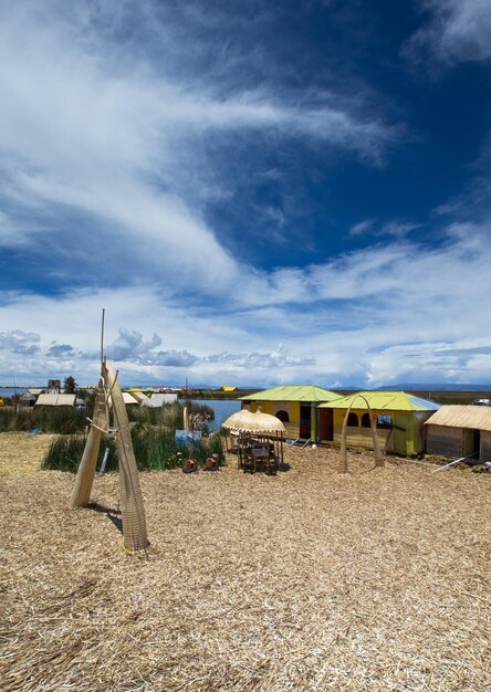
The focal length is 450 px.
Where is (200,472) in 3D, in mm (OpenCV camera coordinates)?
(-1396, 3946, 13945)

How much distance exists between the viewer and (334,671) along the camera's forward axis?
4180 mm

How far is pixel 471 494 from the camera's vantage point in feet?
37.6

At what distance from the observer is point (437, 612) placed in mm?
5316

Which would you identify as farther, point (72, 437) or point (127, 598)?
point (72, 437)

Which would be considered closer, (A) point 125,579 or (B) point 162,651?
(B) point 162,651

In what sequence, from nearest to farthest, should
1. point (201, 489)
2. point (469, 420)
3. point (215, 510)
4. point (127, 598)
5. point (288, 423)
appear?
point (127, 598)
point (215, 510)
point (201, 489)
point (469, 420)
point (288, 423)

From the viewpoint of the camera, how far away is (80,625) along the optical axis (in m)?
4.82

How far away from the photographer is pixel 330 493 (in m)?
11.5

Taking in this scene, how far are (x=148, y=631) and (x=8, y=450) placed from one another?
1530cm

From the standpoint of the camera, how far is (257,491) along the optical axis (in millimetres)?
11727

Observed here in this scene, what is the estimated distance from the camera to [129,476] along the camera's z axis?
6.83m

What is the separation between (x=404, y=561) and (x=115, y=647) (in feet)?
14.7

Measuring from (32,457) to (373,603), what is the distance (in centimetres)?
1404

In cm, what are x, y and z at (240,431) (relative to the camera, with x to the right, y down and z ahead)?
(-17, 294, 1534)

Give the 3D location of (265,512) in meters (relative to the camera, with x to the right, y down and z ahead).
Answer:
(0.44, 3.57, 9.61)

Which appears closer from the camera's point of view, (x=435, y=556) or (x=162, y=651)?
(x=162, y=651)

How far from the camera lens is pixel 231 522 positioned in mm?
8781

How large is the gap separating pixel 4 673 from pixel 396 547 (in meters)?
5.84

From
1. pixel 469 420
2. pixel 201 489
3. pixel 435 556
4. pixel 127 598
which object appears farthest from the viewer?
pixel 469 420

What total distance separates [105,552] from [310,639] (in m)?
3.64

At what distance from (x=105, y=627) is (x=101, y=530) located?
11.1ft

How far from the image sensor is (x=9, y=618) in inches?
194
